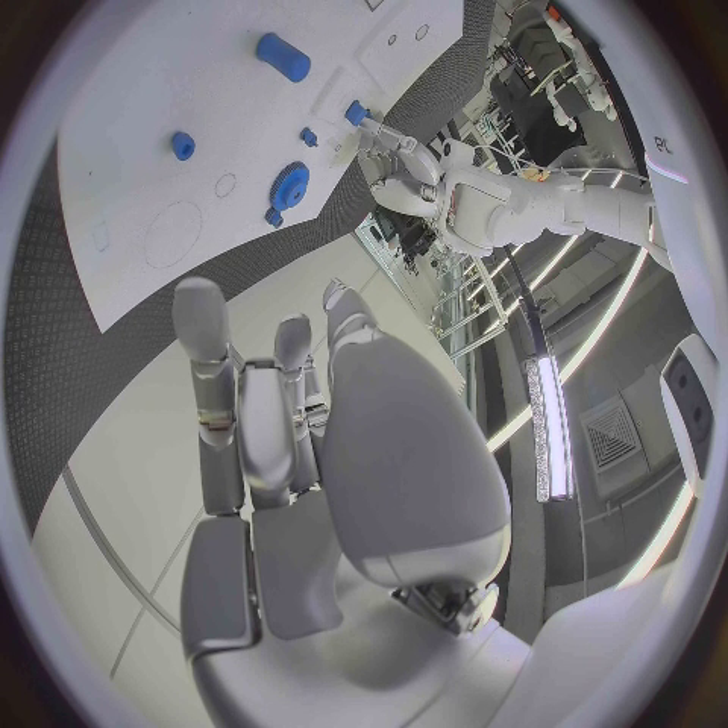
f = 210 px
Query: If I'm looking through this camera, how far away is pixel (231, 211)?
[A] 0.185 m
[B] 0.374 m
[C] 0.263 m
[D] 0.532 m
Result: [A] 0.185 m
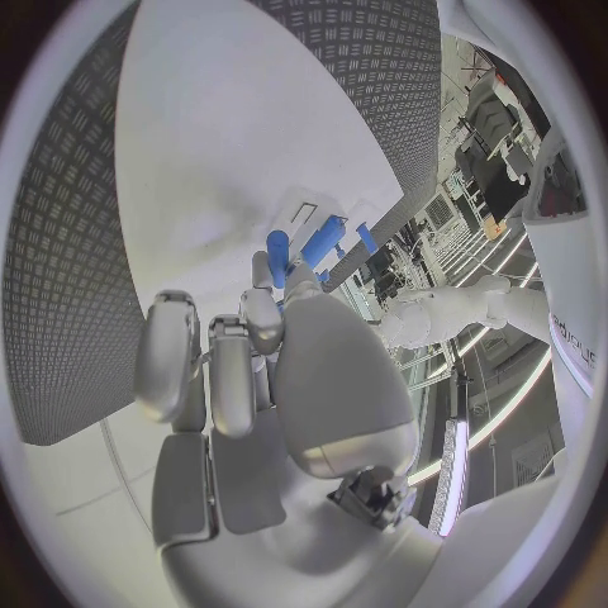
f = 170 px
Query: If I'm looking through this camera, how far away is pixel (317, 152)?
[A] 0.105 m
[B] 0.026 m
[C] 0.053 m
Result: [A] 0.105 m
